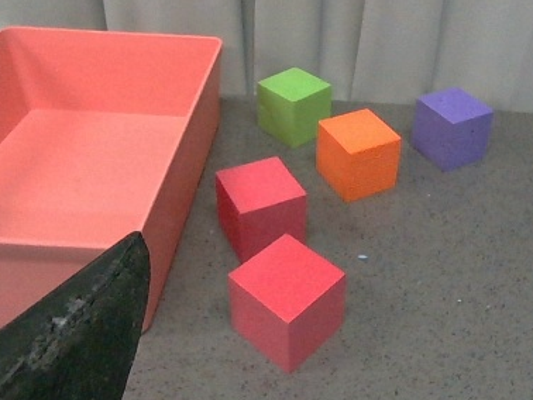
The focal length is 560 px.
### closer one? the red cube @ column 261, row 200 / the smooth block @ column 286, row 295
the smooth block

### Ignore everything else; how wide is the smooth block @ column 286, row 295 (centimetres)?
7.9 centimetres

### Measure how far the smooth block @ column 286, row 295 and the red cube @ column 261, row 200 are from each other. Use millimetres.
101 millimetres

